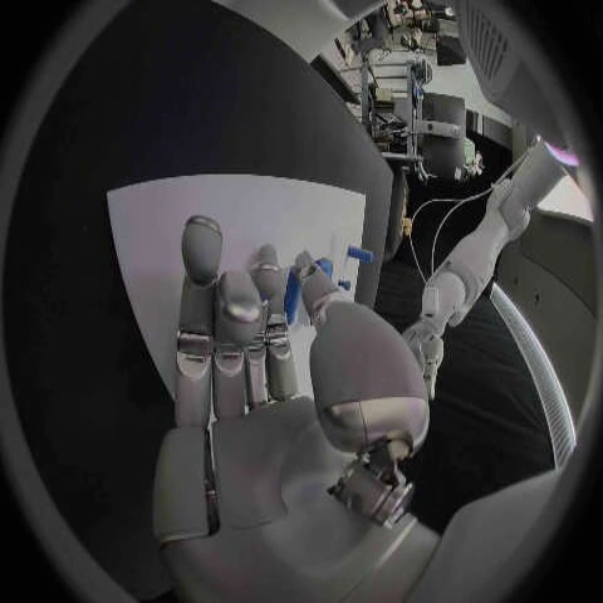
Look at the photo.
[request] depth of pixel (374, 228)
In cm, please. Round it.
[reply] approximately 44 centimetres
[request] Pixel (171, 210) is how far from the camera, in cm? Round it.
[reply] approximately 7 centimetres
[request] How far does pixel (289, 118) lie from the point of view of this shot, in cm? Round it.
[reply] approximately 12 centimetres
